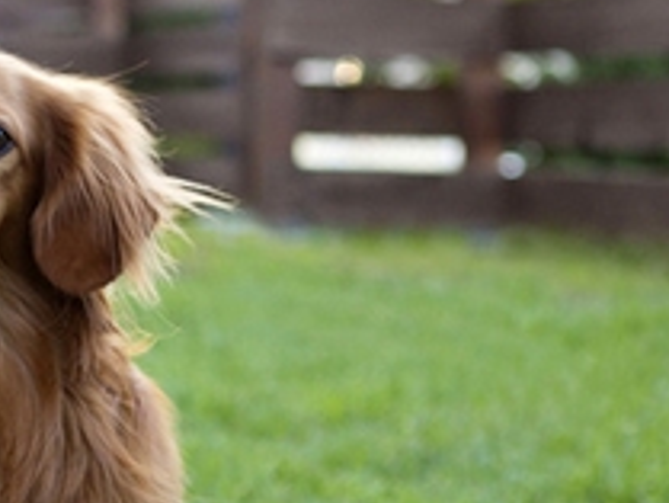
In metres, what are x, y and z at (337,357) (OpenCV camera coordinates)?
(0.01, 0.31, 5.50)

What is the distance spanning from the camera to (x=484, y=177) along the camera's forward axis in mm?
9507

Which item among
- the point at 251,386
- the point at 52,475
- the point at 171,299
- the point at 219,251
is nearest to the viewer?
the point at 52,475

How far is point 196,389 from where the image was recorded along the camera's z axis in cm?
492

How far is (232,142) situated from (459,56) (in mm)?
1414

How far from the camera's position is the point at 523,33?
371 inches

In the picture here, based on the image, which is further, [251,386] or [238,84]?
[238,84]

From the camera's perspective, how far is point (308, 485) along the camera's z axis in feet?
13.0

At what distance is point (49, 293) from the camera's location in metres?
2.43

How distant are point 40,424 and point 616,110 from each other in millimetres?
6701

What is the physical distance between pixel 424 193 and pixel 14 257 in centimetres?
708

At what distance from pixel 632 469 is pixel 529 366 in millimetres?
1286

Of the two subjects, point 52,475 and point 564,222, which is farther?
point 564,222

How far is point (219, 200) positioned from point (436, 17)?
6.69 m

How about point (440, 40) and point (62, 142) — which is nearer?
point (62, 142)

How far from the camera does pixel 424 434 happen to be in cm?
447

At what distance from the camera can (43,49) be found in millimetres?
11587

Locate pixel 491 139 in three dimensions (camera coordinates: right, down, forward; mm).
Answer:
(769, -555, 9582)

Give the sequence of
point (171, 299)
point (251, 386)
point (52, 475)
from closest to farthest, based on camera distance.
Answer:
point (52, 475) → point (251, 386) → point (171, 299)

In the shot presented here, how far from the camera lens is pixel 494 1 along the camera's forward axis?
948 centimetres

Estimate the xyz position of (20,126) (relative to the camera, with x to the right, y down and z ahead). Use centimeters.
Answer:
(-40, -16, 240)

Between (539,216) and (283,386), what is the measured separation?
4.53m

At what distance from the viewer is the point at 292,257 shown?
320 inches
